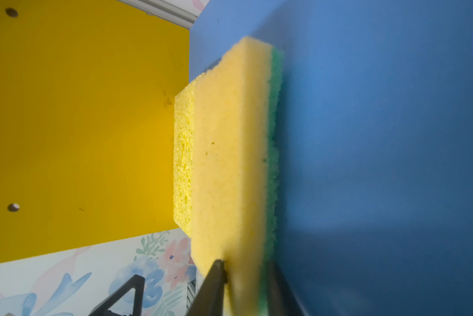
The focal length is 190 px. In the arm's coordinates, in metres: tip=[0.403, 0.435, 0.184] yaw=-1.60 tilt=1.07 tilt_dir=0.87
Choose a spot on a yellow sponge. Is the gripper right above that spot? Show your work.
Yellow sponge: at (235, 153)
Going straight down, the gripper lands at: (242, 270)
Offset right in the picture ≈ 0.006 m, after correcting for the viewing angle (in raw pixels, the point is left of the landing spot)
Offset up in the picture ≈ 0.053 m
Picture right, in the arm's axes = (cos(yaw), sin(yaw)) = (cos(-1.60), sin(-1.60)) = (-0.029, -1.000)
Picture up, in the arm's axes = (-sin(yaw), cos(yaw)) = (1.000, -0.029)
Move = offset right × picture right + offset up × picture up = 0.006 × (-0.029, -1.000) + 0.053 × (1.000, -0.029) = (0.053, -0.008) m
Target = tip + move = (0.403, 0.435) + (0.053, -0.008) = (0.456, 0.427) m
Distance to move = √(0.053² + (-0.008)²) = 0.054 m
Lined up (within 0.02 m)? 0.054 ≥ 0.02, so no
